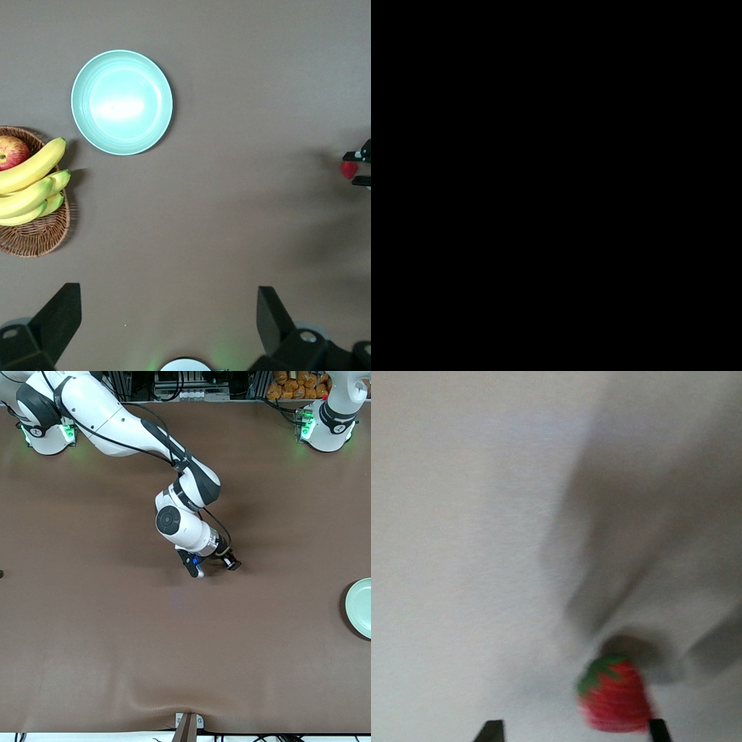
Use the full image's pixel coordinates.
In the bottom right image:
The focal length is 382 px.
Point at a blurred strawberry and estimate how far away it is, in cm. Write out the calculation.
Position in the image: (617, 697)
Edge pixels: (599, 657), (623, 732)
Span in the image = √((623 − 599)² + (732 − 657)²) = 79 px
Physical span ≈ 3.3 cm
Depth = focal length × physical span / span in the image = 382 × 3.3 / 79 = 16.0 cm
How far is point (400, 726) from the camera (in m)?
0.268
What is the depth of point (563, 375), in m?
0.113
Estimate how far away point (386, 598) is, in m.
0.192
